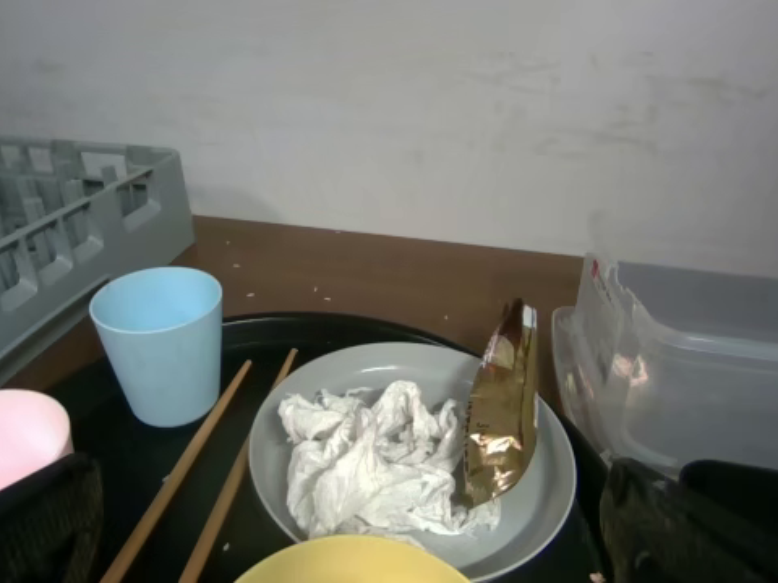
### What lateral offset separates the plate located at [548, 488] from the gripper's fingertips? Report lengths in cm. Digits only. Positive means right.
11.2

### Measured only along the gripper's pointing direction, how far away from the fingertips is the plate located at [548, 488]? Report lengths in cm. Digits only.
15.3

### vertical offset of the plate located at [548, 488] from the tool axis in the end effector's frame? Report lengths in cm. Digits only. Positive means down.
15.4

